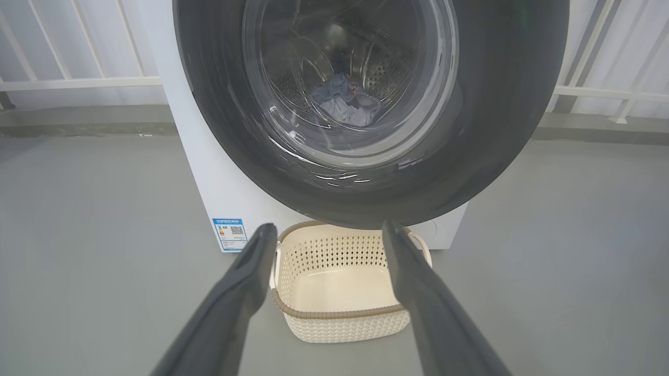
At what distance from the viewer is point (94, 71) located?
3.454ft

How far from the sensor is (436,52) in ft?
1.278

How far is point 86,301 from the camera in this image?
568mm

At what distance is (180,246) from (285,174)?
1.447 feet

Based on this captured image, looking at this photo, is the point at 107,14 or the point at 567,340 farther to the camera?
the point at 107,14

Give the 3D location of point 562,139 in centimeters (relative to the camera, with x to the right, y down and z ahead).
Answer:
(115.9, -24.6, 129.8)

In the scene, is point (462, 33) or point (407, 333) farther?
point (407, 333)

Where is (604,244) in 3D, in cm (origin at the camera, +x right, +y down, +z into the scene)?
(75.6, 15.9, 70.6)

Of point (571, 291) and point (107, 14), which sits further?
point (107, 14)

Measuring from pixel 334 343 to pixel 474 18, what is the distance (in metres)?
0.573

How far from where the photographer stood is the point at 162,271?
639 millimetres

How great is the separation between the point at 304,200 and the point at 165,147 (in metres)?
0.952

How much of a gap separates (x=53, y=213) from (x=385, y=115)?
1.040m

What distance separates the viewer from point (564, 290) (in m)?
0.592

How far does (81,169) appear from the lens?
97.0 centimetres

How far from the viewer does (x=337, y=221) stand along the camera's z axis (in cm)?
43.1

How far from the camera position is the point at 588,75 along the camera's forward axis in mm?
1176

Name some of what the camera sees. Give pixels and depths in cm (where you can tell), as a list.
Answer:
- basket [337,313]
- clothes [345,104]: 55.9 cm
